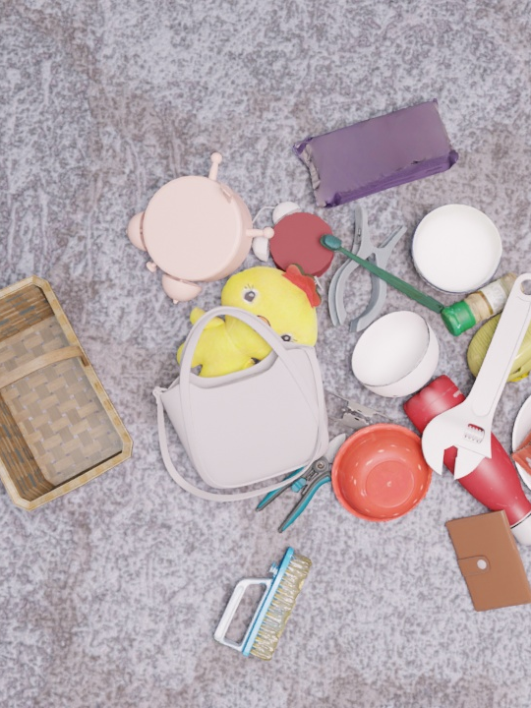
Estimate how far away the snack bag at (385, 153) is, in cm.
119.5
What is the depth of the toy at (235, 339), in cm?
113.5
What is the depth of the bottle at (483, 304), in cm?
118.6
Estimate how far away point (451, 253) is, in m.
1.151
